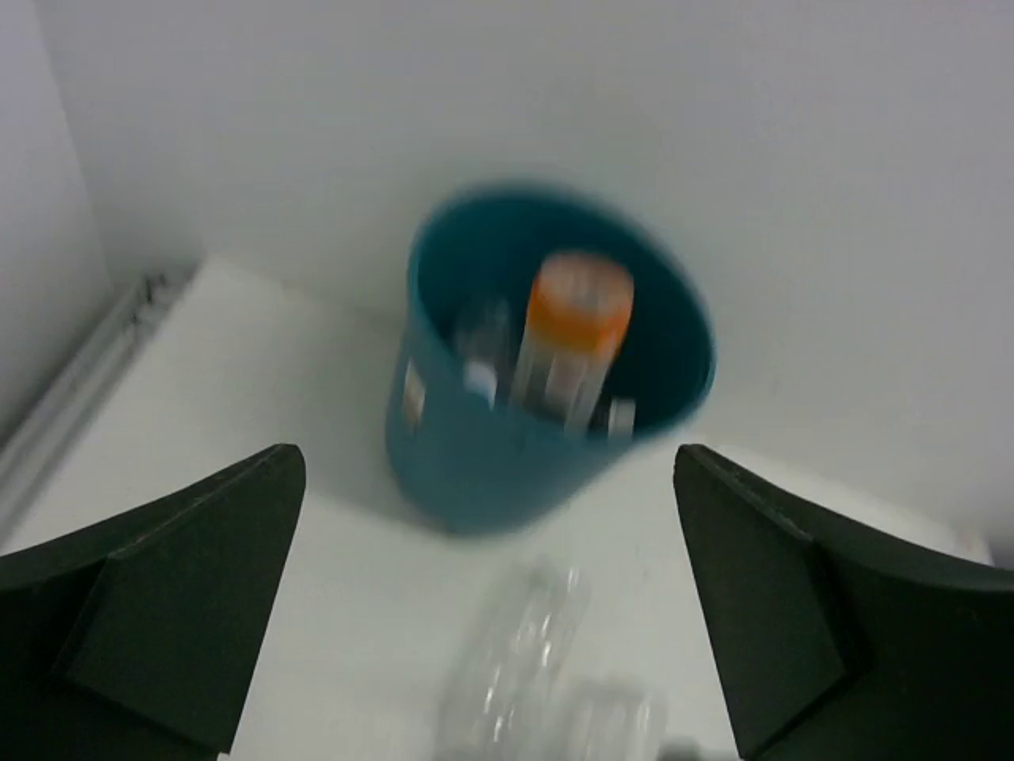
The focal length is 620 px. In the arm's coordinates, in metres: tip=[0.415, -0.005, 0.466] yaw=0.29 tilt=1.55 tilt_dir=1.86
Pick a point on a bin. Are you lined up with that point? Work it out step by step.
Bin: at (458, 460)
Spot straight below the gripper: (312, 741)
Error right in the image ≈ 0.062 m
Error up in the image ≈ 0.172 m
Image right, in the arm's axes = (cos(yaw), sin(yaw)) = (cos(0.29), sin(0.29)) = (0.958, 0.286)
Image up, in the arm's axes = (-sin(yaw), cos(yaw)) = (-0.286, 0.958)
Move = error right × image right + error up × image up = 0.062 × (0.958, 0.286) + 0.172 × (-0.286, 0.958) = (0.010, 0.183) m
New position = tip + move = (0.415, -0.005) + (0.010, 0.183) = (0.425, 0.178) m
Length of the move = √(0.010² + 0.183²) = 0.183 m
Lined up (within 0.02 m)? 0.183 ≥ 0.02, so no
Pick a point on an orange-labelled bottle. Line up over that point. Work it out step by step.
Orange-labelled bottle: at (572, 333)
Spot straight below the gripper: (312, 741)
Error right in the image ≈ 0.102 m
Error up in the image ≈ 0.205 m
Image right, in the arm's axes = (cos(yaw), sin(yaw)) = (cos(0.29), sin(0.29)) = (0.958, 0.286)
Image up, in the arm's axes = (-sin(yaw), cos(yaw)) = (-0.286, 0.958)
Move = error right × image right + error up × image up = 0.102 × (0.958, 0.286) + 0.205 × (-0.286, 0.958) = (0.039, 0.226) m
New position = tip + move = (0.415, -0.005) + (0.039, 0.226) = (0.454, 0.221) m
Length of the move = √(0.039² + 0.226²) = 0.229 m
Lined up already (within 0.02 m)? 0.229 ≥ 0.02, so no
